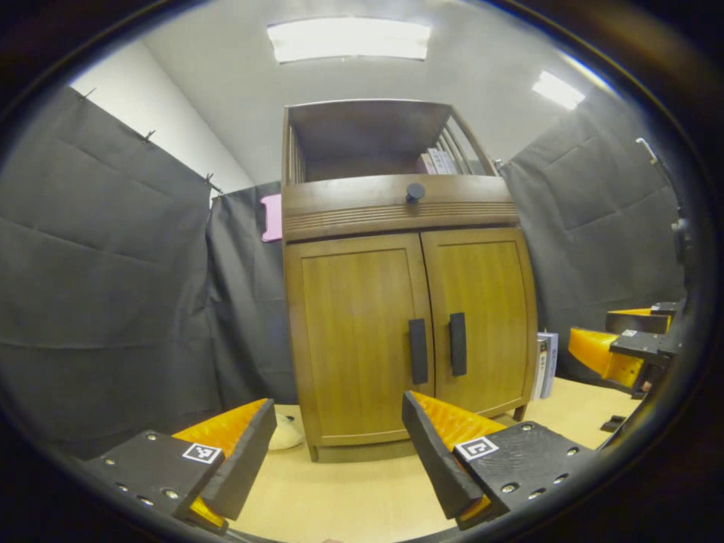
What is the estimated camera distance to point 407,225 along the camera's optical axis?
0.481 m

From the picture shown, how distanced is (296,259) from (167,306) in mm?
1026

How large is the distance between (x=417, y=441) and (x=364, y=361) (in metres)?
0.334

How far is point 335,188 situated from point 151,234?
113.9 centimetres

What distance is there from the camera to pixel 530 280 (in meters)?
0.482

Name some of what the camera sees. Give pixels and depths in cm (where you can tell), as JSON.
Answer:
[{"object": "shoe cabinet", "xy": [409, 301], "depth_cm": 46.1}, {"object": "round knob", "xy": [415, 192], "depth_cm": 48.0}, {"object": "counter", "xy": [345, 498]}]

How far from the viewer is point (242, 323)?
1264 mm

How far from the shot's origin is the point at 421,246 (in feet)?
1.588

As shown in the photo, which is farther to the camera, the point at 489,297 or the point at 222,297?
the point at 222,297

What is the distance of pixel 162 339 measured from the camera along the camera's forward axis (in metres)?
0.843

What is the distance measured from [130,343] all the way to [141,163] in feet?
3.784

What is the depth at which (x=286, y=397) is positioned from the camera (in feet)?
3.906

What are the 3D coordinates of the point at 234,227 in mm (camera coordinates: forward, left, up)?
(1434, 843, 345)

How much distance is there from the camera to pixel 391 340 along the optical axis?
443 mm

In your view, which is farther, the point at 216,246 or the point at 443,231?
the point at 216,246

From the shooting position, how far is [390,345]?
44.1 centimetres

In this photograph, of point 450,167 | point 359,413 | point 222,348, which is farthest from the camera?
point 222,348

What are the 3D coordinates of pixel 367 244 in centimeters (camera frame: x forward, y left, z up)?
(46.5, -1.2, 5.9)
